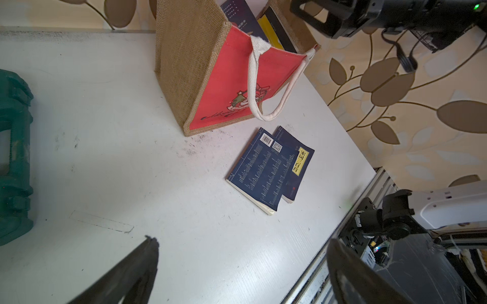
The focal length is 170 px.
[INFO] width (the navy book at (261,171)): 5 inches.
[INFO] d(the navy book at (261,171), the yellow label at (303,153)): 6 inches.
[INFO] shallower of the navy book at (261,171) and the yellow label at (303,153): The navy book.
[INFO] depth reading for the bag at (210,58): 10 inches.
